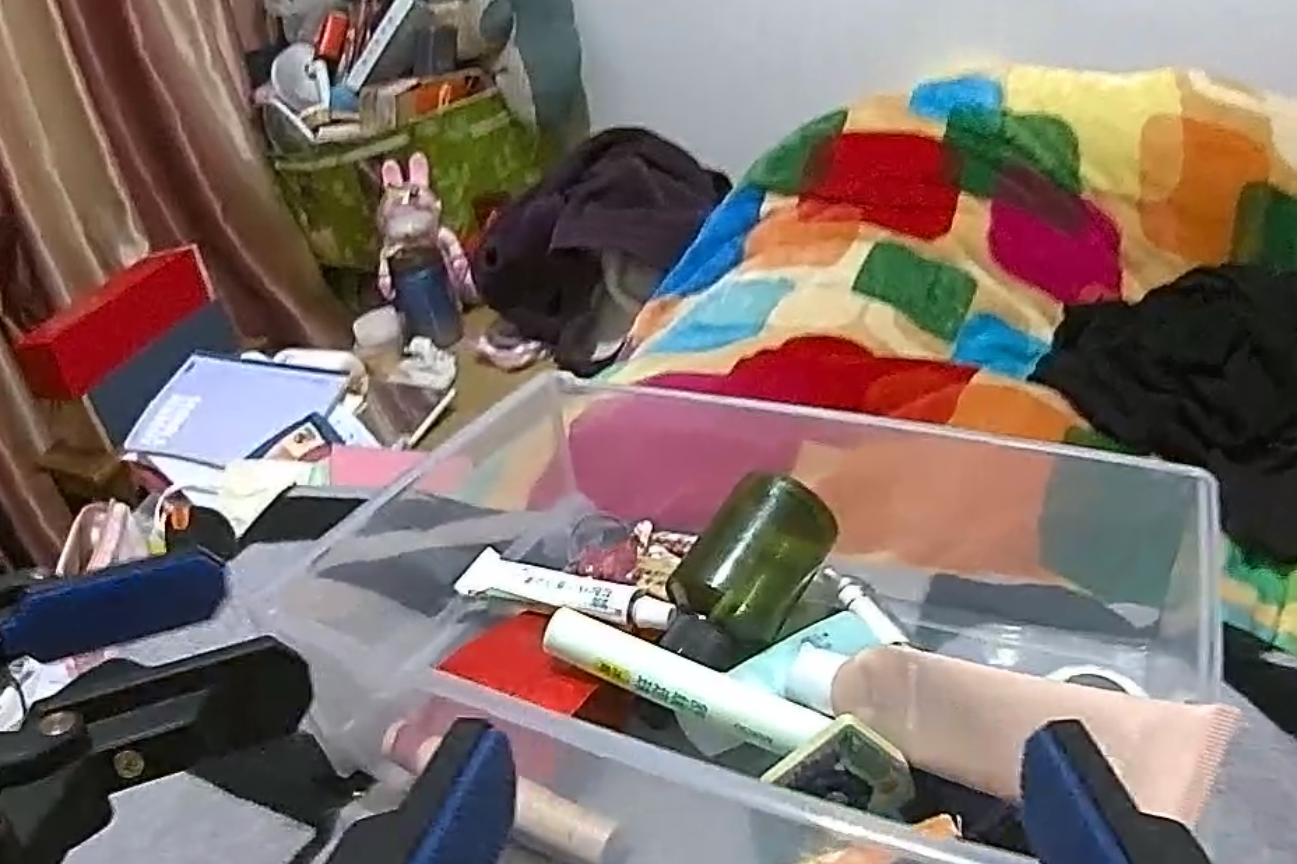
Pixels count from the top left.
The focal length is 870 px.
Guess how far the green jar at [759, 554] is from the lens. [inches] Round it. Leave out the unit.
11

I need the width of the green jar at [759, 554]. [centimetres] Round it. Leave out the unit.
4

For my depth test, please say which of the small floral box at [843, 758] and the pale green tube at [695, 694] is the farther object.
pale green tube

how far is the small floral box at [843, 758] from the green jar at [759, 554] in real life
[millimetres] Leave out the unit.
86

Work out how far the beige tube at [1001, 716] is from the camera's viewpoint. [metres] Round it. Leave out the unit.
0.19

